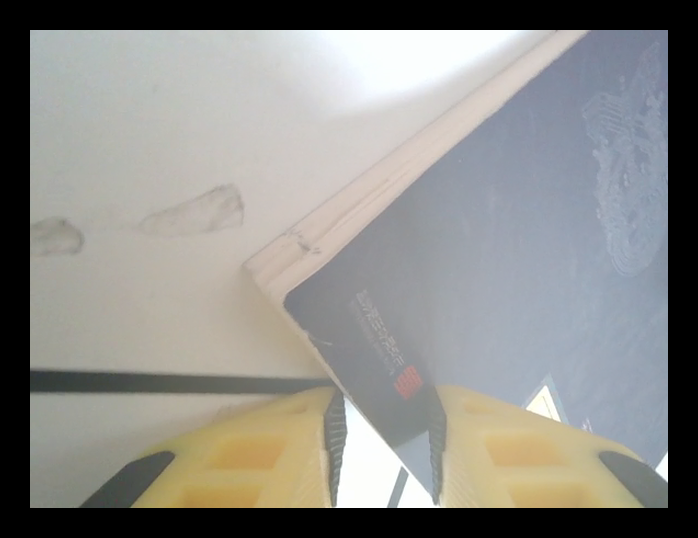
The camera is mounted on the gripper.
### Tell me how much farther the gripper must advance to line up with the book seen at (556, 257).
27 mm or so.

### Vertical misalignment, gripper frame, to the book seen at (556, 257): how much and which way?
Target offset 22 mm up.

